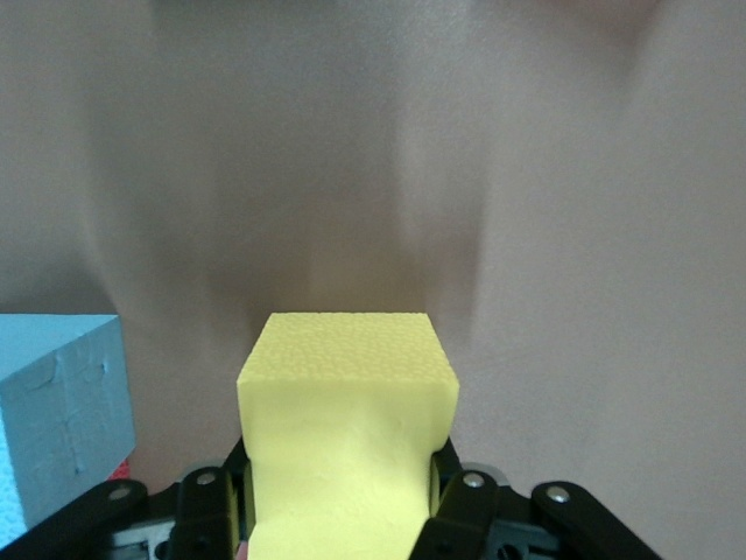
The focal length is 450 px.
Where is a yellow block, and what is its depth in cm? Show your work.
Position in the image: (347, 396)
Opposite edges: (244, 436), (447, 436)
Size in the image = 447 - 244 = 203 px
Actual size ~ 5.8 cm
Distance from the camera = focal length * actual size / size in the image = 450 * 5.8 / 203 = 12.9 cm
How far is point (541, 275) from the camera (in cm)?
17.5
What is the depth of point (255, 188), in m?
0.166
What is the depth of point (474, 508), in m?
0.102
